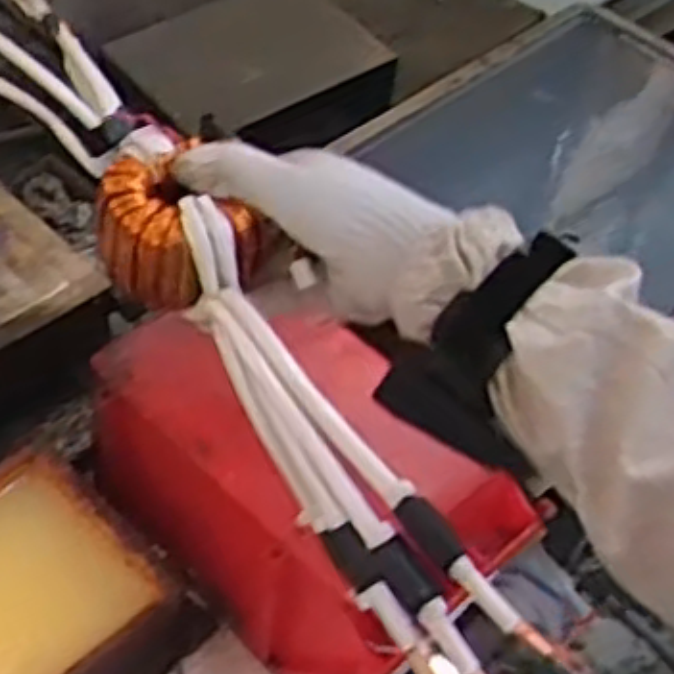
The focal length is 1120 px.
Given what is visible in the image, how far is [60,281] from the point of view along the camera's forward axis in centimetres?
71.3

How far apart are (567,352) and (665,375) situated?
3.9 centimetres

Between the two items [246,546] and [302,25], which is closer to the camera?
[246,546]

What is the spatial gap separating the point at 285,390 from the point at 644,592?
172 mm

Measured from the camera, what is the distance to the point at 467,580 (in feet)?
1.438

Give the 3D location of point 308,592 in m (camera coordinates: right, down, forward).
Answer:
(-0.015, 0.130, 0.571)

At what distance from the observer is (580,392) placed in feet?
1.495

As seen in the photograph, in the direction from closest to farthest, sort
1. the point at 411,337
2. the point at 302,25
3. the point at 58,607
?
the point at 411,337 < the point at 58,607 < the point at 302,25

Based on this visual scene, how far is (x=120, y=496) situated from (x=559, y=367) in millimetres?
307

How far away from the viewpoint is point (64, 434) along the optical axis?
0.733 metres

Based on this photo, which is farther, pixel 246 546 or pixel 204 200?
pixel 246 546

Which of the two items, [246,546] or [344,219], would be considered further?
[246,546]

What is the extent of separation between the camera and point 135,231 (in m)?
0.525

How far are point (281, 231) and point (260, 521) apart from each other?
149 mm

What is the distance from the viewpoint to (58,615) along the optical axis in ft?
1.914

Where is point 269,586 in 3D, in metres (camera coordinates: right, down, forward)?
(-0.036, 0.133, 0.594)

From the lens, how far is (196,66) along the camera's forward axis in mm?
943

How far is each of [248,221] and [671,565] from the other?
24.1 cm

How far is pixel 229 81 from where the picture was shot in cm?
91.2

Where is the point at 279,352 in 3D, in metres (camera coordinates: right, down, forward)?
(-0.026, 0.007, 0.489)

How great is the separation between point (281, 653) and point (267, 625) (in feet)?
0.066

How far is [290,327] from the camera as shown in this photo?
25.93 inches

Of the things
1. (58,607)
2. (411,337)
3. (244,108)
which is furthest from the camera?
(244,108)
